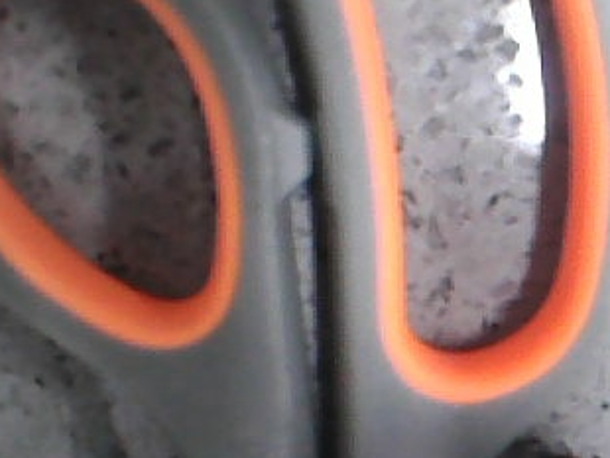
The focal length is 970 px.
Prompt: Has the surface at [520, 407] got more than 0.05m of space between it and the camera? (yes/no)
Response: Yes

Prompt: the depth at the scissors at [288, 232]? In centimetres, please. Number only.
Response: 10.7

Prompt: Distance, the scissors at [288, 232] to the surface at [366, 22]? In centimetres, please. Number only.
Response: 2.4

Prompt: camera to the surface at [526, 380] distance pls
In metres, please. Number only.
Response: 0.107

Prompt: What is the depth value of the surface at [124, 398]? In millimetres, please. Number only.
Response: 121

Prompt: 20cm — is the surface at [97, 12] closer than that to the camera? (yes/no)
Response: Yes

